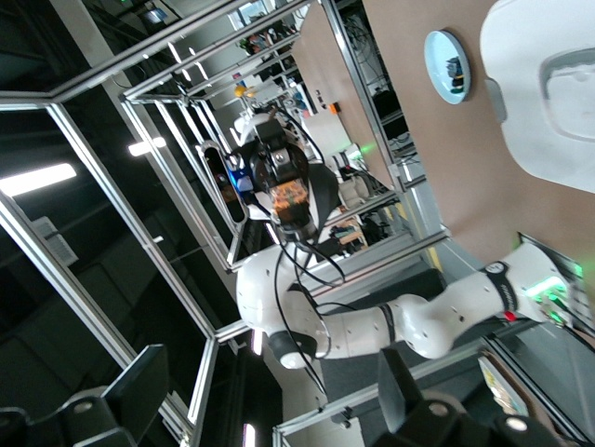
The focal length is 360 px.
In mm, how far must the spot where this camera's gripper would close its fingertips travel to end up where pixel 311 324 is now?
650

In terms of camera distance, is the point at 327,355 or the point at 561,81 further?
the point at 327,355

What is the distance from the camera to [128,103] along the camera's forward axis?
1988 millimetres

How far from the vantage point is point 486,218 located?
1107 mm

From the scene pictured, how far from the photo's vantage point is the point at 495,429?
0.096 metres

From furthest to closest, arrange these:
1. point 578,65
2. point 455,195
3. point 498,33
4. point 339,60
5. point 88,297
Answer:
point 339,60
point 455,195
point 88,297
point 498,33
point 578,65

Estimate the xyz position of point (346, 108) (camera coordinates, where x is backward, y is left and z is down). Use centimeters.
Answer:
(-251.7, -32.5, -81.5)

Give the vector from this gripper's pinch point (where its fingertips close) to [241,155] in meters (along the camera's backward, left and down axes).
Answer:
(-0.280, 0.061, -0.146)

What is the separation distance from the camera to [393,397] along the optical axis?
0.123 metres

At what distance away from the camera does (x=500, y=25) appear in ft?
1.406

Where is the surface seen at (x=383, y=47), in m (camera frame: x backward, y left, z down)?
(-1.290, -0.302, -0.641)

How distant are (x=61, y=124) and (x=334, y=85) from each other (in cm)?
181.4

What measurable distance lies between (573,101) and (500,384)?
65.17 inches

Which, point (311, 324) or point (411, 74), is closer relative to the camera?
point (311, 324)

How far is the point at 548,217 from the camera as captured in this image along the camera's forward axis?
2.596ft

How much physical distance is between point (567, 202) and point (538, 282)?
0.223m

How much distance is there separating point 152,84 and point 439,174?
1567 millimetres

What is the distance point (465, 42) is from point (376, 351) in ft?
2.452

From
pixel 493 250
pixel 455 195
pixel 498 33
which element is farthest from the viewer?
pixel 455 195

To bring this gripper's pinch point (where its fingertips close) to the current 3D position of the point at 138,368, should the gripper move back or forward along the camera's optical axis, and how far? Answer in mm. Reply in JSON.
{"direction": "back", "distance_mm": 36}

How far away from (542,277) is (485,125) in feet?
1.265

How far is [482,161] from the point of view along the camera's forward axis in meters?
0.963

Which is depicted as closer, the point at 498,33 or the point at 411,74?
the point at 498,33

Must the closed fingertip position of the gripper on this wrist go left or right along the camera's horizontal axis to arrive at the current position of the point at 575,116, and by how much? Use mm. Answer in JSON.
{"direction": "right", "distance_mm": 308}

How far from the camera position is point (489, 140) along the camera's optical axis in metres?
0.883

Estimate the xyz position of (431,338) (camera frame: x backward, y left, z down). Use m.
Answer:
(-0.808, -0.298, 0.256)

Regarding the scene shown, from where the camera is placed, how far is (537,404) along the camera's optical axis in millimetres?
1393
